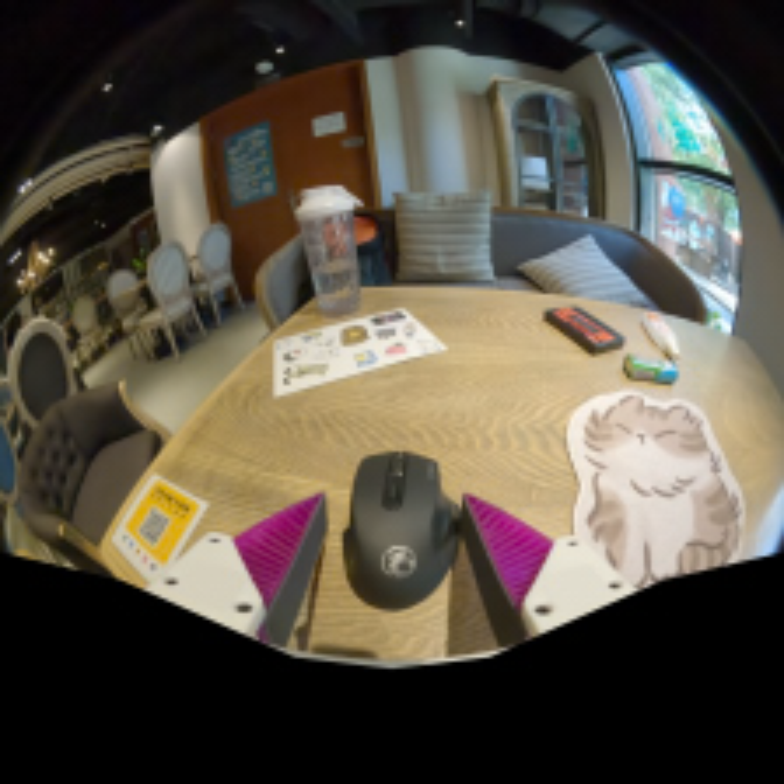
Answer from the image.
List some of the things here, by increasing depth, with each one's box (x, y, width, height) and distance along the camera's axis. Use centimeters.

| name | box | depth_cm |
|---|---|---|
| clear plastic cup | [298, 186, 62, 129] | 40.0 |
| white sticker sheet | [273, 308, 175, 88] | 41.6 |
| striped pillow | [518, 234, 136, 74] | 103.5 |
| striped pillow | [396, 192, 98, 92] | 120.1 |
| white chair | [136, 242, 70, 118] | 200.1 |
| white chair | [192, 224, 53, 102] | 243.8 |

